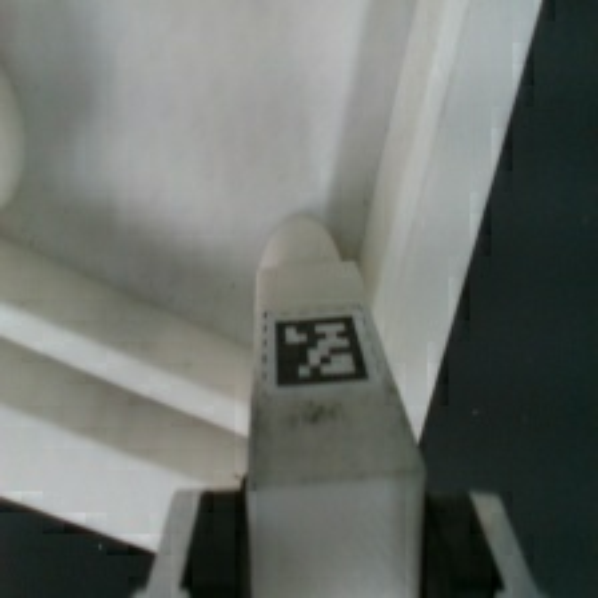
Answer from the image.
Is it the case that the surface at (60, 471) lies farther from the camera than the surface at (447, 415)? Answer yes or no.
No.

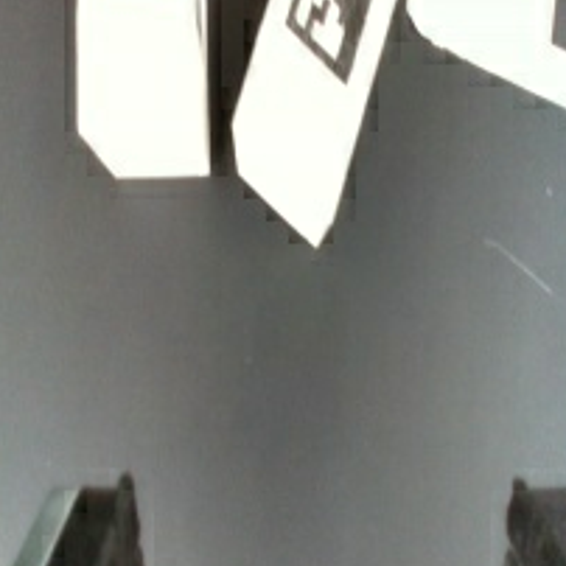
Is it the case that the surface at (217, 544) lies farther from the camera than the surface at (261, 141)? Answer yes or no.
Yes.

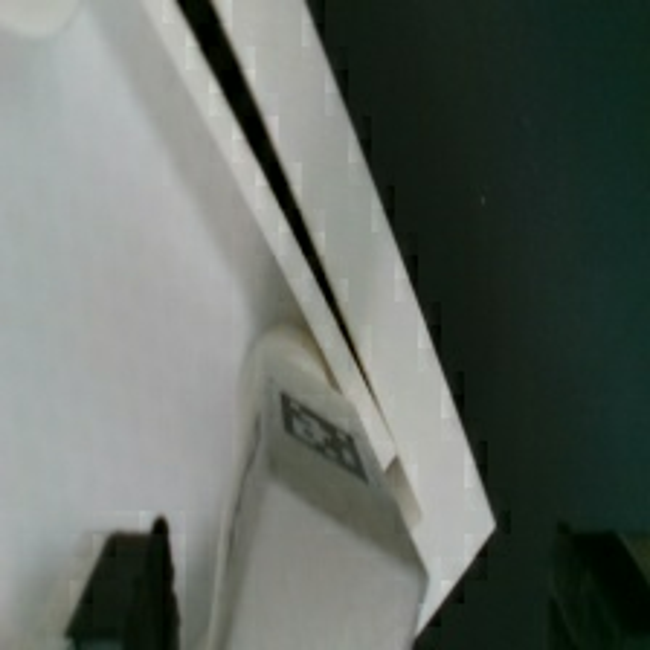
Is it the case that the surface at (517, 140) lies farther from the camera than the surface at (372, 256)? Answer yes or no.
Yes.

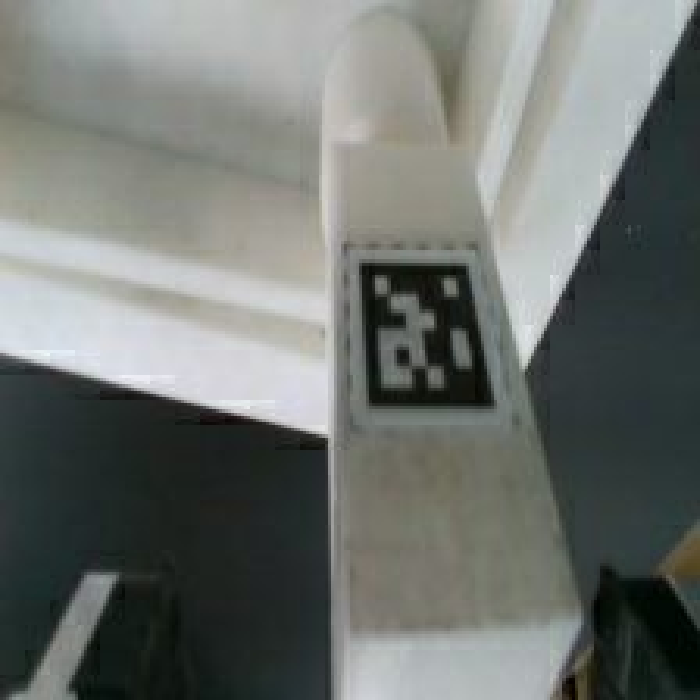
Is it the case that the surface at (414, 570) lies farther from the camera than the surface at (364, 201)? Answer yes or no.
No.

